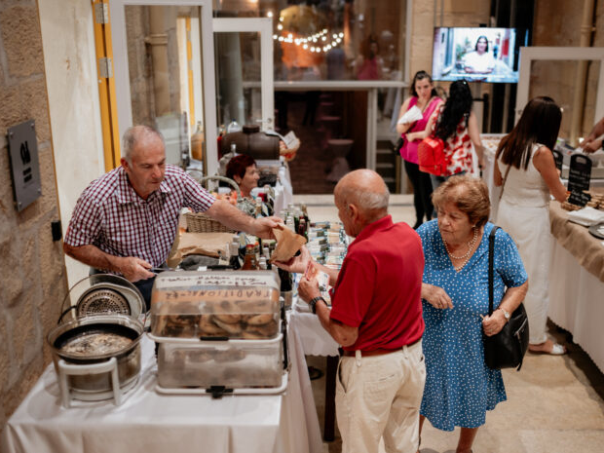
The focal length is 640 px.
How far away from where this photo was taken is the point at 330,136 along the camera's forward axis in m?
10.5

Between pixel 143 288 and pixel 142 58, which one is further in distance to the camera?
pixel 142 58

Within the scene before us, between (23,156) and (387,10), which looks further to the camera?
(387,10)

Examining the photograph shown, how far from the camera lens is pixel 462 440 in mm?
3035

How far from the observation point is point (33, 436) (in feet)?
6.77

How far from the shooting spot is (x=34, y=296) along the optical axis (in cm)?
231

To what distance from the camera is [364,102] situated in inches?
381

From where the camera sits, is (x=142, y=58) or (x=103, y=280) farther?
(x=142, y=58)

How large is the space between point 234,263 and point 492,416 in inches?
72.8

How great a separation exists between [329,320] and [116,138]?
2.95 metres

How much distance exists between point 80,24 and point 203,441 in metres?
3.80

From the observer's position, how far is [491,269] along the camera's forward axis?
269cm

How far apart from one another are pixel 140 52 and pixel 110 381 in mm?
3715

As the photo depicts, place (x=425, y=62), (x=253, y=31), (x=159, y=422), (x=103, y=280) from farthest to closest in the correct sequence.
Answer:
(x=425, y=62), (x=253, y=31), (x=103, y=280), (x=159, y=422)

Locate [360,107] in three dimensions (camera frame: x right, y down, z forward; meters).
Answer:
(0.90, -1.81, 9.80)

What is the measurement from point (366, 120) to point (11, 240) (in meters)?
7.88

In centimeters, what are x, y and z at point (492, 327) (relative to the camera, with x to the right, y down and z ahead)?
(80, 43, 270)

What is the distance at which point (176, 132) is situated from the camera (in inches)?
220

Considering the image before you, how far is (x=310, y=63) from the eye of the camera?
8.90 m

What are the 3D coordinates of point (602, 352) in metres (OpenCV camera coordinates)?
(1.79, 0.75, 3.82)

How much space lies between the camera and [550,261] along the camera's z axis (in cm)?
469

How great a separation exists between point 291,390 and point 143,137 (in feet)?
3.79

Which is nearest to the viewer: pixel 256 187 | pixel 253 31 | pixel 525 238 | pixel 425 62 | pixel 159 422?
pixel 159 422
